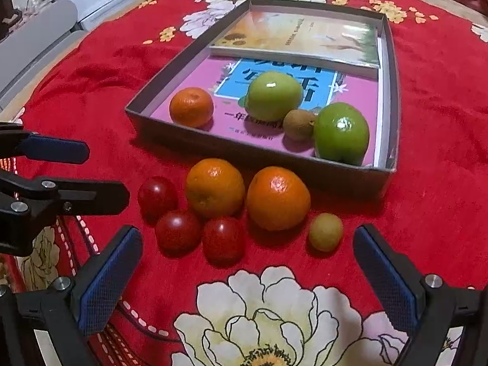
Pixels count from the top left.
Q: Assuming the brighter green fruit seen at (340, 128) stays put, should the smaller red tomato seen at (225, 233) be carried down or up in the picture to reach it?
A: Up
Q: To end up at the brighter green fruit seen at (340, 128), should the smaller red tomato seen at (225, 233) be nudged left or right?
A: Right
Q: Ignoring horizontal offset, is the brighter green fruit seen at (340, 128) down or up from the orange seen at (279, 200) in the frame?
A: Up
Q: Is the 2 inches opening of the gripper wide enough for the smaller red tomato seen at (225, 233)? Answer yes or no.
A: Yes
Q: The orange seen at (279, 200) narrower than 1 inch? Answer yes or no.
A: No
